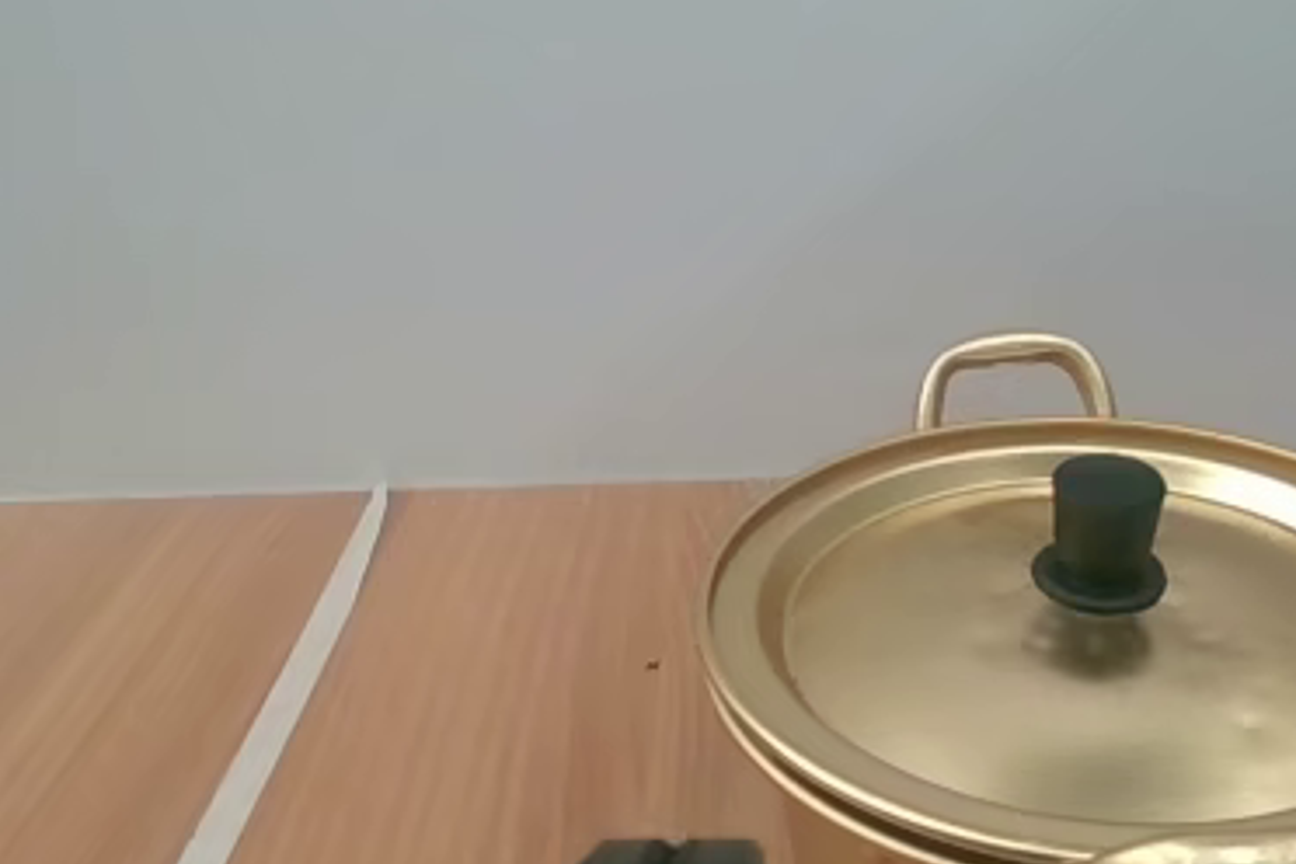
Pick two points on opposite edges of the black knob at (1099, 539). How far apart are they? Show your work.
Physical size ≈ 3.3 cm
Endpoints: (1099, 454), (1099, 614)
Apparent size = 614 - 454 = 160 px
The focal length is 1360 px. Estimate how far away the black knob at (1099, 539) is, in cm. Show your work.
Depth = focal length · physical size / apparent size = 1360 · 3.3 / 160 = 28.1 cm
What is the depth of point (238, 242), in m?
0.454
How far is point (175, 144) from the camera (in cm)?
43.6
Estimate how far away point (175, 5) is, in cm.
41.4
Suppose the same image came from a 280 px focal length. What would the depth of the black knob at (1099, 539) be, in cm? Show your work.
Depth = focal length · physical size / apparent size = 280 · 3.3 / 160 = 5.8 cm
